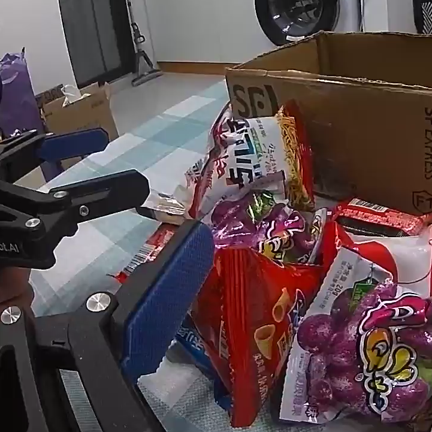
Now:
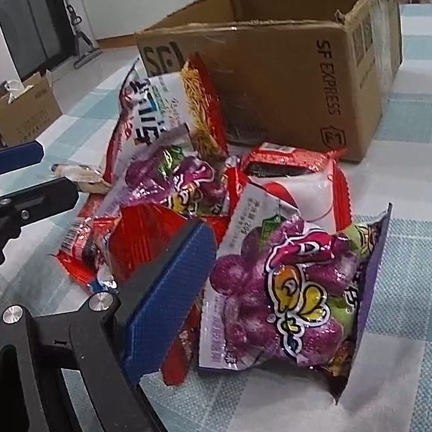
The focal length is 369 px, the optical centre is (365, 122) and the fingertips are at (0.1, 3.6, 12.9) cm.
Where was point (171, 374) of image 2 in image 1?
[240, 417]
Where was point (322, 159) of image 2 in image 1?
[415, 222]
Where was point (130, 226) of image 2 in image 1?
[228, 271]
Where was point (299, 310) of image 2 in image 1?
[388, 370]
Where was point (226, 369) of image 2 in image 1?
[305, 422]
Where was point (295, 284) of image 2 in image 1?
[385, 346]
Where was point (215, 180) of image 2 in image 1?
[305, 230]
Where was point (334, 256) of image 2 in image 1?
[427, 320]
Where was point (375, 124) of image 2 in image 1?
out of view
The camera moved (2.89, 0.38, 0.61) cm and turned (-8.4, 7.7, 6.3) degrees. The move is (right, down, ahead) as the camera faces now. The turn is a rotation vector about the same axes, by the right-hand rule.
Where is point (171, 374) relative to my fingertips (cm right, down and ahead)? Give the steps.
Match in image 1: (240, 417)
Lens distortion: too large to triangulate
Estimated depth: about 11.5 cm
Right of the camera: about -8.4 cm
Down from the camera: about 10.9 cm
Offset = (right, down, depth) - fingertips = (-8.4, 10.9, 11.5) - (0.1, 3.6, 12.9) = (-8.5, 7.3, -1.4) cm
Would closing now pinch that exact spot? no
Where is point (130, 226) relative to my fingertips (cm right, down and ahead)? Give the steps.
Match in image 1: (228, 271)
Lens distortion: too large to triangulate
Estimated depth: about 11.6 cm
Right of the camera: about -8.9 cm
Down from the camera: about 4.0 cm
Offset = (right, down, depth) - fingertips = (-8.9, 4.0, 11.6) - (0.1, 3.6, 12.9) = (-9.0, 0.4, -1.3) cm
Would closing now pinch that exact spot? no
